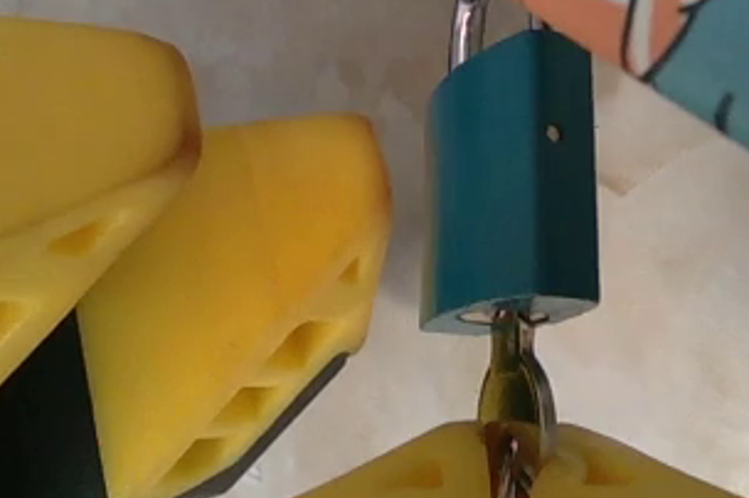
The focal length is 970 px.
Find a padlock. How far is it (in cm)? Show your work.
Position in the image: (516, 223)
Edge pixels: (429, 154), (595, 154)
Size in the image = 595 - 429 = 166 px
Actual size ≈ 1.5 cm
Depth = focal length × actual size / size in the image = 970 × 1.5 / 166 = 8.8 cm
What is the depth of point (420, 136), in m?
0.183
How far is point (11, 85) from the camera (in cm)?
8.9
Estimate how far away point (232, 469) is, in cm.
15.3
